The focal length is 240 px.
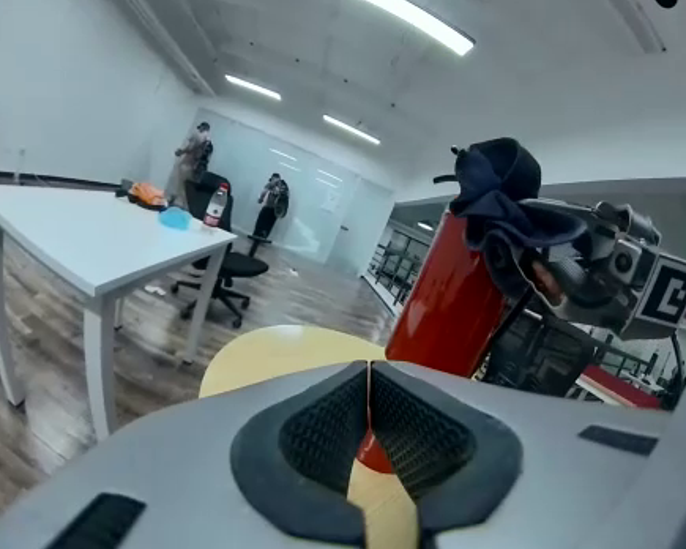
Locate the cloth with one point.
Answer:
(502, 183)

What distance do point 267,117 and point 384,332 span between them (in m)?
5.136

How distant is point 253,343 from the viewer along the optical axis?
51.8 centimetres

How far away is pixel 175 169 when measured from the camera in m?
4.744

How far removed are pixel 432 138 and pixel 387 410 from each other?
5780 mm

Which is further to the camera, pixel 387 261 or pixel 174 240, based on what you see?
pixel 387 261

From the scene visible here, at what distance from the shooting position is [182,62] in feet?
10.004

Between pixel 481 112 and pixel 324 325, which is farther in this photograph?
pixel 481 112

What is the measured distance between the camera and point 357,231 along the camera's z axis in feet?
17.517

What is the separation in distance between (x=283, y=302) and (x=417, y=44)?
385.4 cm

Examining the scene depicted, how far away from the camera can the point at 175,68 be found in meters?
3.318

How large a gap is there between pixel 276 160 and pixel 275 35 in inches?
100.24

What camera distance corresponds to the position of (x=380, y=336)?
2.810 metres

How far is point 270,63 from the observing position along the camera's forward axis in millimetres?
3823

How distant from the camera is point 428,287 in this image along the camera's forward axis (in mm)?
302

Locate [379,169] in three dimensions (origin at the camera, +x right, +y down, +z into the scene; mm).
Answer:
(822, -2438, 5125)

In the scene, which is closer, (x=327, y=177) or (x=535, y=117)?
(x=535, y=117)

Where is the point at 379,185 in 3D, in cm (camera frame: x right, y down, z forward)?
(82.6, -206.8, 520.2)

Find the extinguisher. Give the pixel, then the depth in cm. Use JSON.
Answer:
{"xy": [454, 302], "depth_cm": 27.9}
